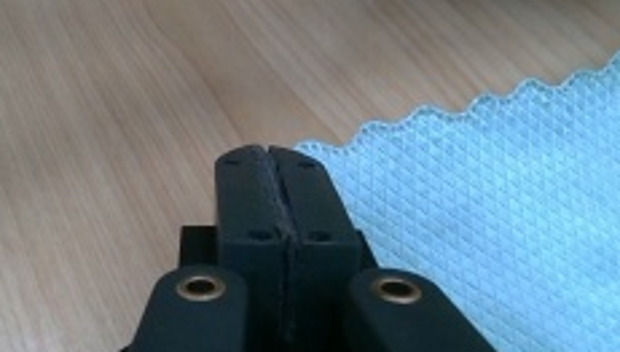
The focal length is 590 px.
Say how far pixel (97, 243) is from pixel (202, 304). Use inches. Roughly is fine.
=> About 3 inches.
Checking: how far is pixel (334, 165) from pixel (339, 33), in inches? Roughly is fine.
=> About 2 inches.
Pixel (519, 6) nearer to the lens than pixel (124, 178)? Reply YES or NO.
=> NO.
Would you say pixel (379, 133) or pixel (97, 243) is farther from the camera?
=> Pixel (379, 133).
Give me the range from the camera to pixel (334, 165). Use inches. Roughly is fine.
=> About 6 inches.
